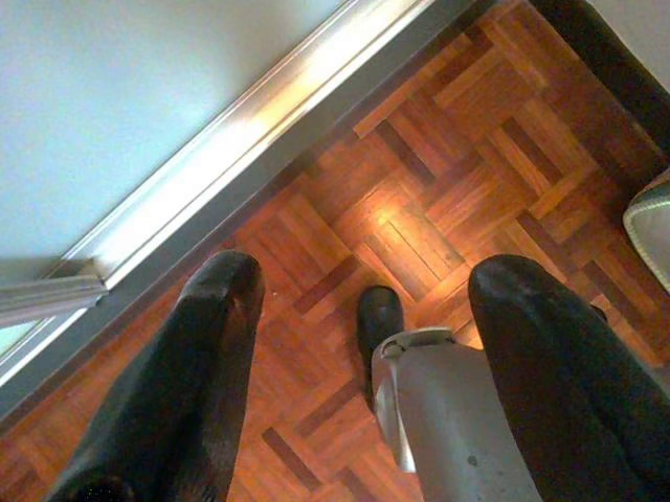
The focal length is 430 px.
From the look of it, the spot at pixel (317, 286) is 647 millimetres from the camera.
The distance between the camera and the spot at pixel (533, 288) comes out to 80 millimetres.
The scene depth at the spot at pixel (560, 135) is 636 millimetres.
